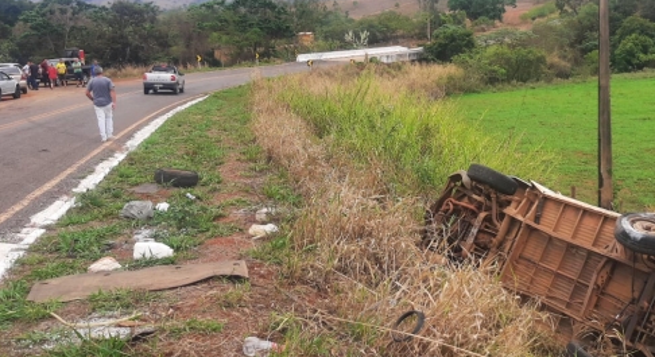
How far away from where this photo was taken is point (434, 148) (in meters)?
10.8

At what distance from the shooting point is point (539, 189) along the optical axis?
303 inches

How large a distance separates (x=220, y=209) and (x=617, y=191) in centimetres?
1015

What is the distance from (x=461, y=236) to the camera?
8.06 m

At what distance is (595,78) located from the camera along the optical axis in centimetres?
4551

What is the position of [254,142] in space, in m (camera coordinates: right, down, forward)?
(-1.38, -0.70, 13.24)

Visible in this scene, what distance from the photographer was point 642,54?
160ft

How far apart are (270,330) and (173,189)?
4975 mm

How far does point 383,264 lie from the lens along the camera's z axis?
240 inches

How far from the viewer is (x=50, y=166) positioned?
453 inches

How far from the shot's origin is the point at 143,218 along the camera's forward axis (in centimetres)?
774

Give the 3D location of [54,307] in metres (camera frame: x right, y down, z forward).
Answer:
(-1.92, 0.91, 5.14)

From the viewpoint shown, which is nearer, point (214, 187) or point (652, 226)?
point (652, 226)

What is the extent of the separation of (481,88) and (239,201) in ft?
113

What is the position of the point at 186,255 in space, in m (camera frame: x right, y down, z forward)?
(-1.26, 0.69, 6.41)

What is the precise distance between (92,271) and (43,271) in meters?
0.39

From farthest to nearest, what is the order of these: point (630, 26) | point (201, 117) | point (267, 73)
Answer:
point (630, 26) → point (267, 73) → point (201, 117)

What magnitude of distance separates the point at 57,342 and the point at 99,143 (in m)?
10.5

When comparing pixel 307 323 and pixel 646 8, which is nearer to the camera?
pixel 307 323

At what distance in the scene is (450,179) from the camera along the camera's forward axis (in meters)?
8.31

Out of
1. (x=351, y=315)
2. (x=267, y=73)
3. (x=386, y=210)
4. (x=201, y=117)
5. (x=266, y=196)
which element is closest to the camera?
(x=351, y=315)

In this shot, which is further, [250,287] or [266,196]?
[266,196]

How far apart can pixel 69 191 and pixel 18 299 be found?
4.34 meters
